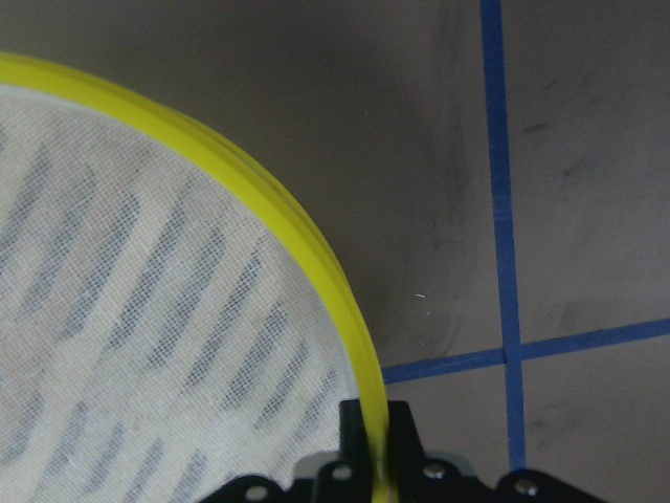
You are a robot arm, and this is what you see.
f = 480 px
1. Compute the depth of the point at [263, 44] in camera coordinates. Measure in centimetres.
The camera is 22.0 centimetres from the point at [263, 44].
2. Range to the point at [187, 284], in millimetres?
Estimated at 154 millimetres.
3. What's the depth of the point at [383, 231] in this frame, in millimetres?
Around 244 millimetres.
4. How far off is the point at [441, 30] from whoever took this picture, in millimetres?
The camera is 225 millimetres from the point at [441, 30].
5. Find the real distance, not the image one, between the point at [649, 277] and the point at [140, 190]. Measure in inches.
approx 10.2 inches
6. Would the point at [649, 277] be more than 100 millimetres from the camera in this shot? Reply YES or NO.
YES
